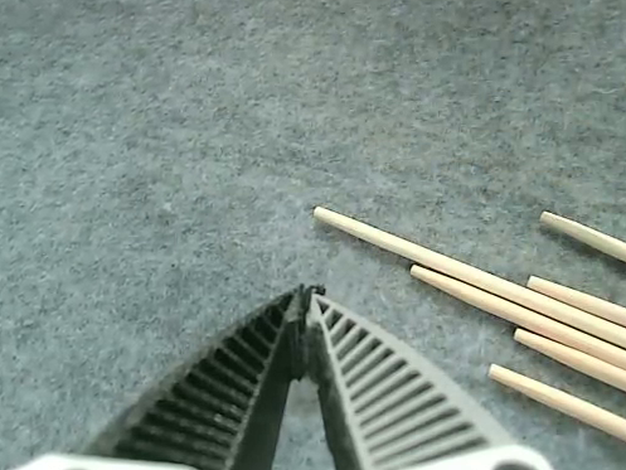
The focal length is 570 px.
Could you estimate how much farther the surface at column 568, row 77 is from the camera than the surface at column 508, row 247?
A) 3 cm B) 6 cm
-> A
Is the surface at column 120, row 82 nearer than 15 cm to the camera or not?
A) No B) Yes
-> A
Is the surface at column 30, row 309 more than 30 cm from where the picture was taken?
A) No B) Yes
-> A
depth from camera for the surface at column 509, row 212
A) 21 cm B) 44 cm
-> A
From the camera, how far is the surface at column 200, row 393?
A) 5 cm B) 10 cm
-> B
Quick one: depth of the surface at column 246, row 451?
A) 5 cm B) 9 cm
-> B
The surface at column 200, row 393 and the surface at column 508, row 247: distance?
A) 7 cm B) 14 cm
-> B
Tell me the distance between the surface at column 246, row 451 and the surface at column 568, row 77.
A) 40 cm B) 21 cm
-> B
